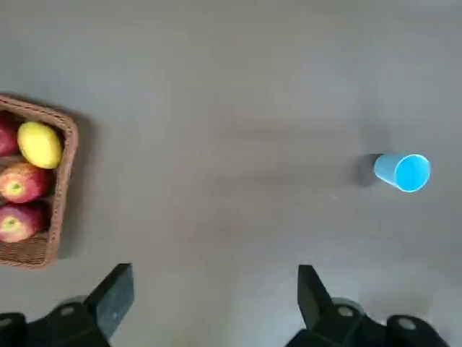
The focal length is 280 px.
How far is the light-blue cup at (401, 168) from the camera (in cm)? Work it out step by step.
Actual size ≈ 7.3 cm
Edges: (401, 190), (402, 154)
Size in pixels = √((402 − 401)² + (190 − 154)²) = 36 px
Depth = focal length × actual size / size in pixels = 280 × 7.3 / 36 = 56.8 cm
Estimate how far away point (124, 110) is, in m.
0.534
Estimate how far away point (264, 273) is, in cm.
65.5
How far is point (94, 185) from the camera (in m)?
0.558
